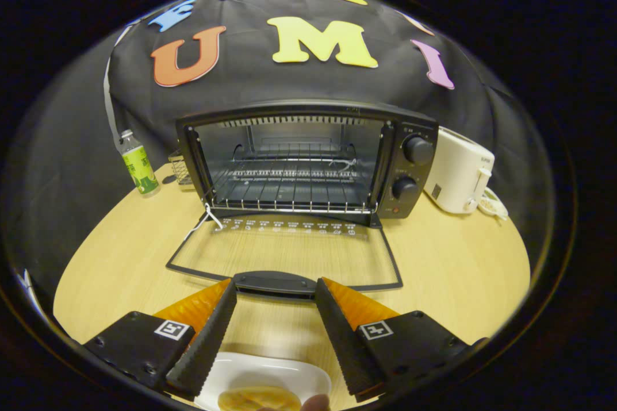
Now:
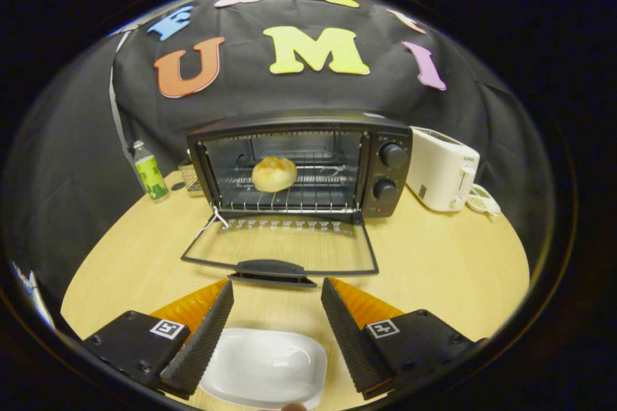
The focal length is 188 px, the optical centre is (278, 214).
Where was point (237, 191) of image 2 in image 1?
[233, 185]
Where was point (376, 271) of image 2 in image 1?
[399, 284]
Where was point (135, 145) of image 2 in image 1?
[124, 134]
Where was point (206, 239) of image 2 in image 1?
[197, 242]
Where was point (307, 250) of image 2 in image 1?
[315, 256]
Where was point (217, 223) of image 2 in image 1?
[209, 223]
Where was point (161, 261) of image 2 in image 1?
[148, 264]
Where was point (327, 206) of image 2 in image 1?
[340, 205]
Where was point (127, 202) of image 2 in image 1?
[115, 197]
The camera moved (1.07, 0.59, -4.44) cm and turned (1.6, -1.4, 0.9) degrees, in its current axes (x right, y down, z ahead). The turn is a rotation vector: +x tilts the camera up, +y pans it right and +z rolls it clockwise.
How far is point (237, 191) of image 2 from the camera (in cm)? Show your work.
Match in image 1: (233, 185)
Lens distortion: small
Corrected for the turn = (233, 185) rotated by (-1.6, 1.4, -0.9) degrees = (238, 191)
Disparity in x = 238 - 237 = 1 px, too small to triangulate
Depth by eye ≈ 37.3 cm
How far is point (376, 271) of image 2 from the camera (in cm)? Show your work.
Match in image 1: (399, 284)
Lens distortion: too large to triangulate
Depth by eye ≈ 17.5 cm
